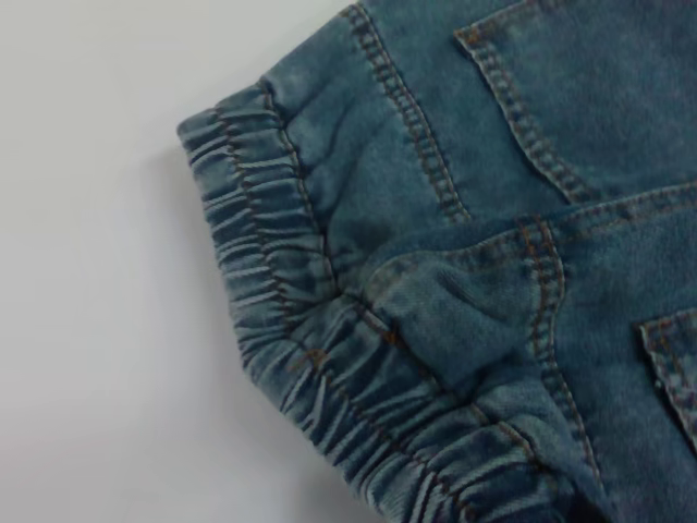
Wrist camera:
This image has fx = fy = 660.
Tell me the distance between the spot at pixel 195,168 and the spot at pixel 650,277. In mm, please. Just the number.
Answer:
185
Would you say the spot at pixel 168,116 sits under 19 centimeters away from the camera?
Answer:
nope
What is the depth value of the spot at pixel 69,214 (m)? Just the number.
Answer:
0.295
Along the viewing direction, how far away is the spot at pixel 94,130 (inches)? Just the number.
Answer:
12.2
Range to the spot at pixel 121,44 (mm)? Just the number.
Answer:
327
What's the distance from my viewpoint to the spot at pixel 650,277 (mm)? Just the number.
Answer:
254
